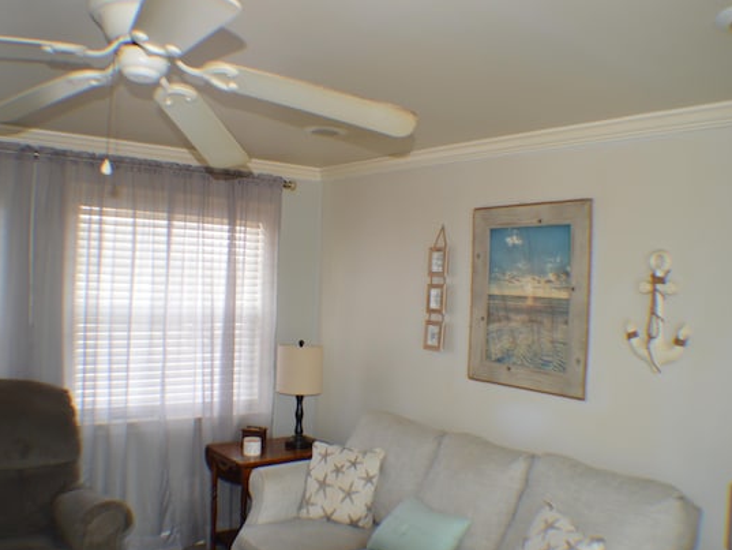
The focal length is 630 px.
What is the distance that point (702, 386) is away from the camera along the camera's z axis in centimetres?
265

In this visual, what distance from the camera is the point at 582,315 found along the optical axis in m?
3.05

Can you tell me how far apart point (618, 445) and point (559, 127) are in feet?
5.00

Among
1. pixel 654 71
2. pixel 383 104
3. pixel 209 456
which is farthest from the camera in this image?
pixel 209 456

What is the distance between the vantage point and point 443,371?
3728 mm

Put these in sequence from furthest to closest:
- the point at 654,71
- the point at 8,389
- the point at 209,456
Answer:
the point at 209,456, the point at 8,389, the point at 654,71

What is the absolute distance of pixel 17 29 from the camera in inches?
81.8

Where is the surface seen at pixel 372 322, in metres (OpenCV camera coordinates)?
(0.04, 0.32, 4.25)

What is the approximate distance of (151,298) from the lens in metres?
3.92

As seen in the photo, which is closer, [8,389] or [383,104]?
[383,104]

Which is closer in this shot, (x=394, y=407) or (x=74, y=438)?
(x=74, y=438)

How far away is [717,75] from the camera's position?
90.6 inches

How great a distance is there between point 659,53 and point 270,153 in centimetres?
253

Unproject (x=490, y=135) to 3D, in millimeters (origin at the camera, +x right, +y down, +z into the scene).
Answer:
(658, -739, 3387)

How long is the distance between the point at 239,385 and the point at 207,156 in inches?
93.8

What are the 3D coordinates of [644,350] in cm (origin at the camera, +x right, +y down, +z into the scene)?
(123, 33, 283)

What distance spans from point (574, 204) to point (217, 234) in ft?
7.50

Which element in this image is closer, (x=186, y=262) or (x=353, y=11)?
(x=353, y=11)

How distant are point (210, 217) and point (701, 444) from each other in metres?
3.05

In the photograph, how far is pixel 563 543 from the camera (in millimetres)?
2317

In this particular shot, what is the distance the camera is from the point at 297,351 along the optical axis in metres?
4.00

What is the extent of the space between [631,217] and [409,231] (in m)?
1.43

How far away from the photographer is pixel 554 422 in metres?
3.15
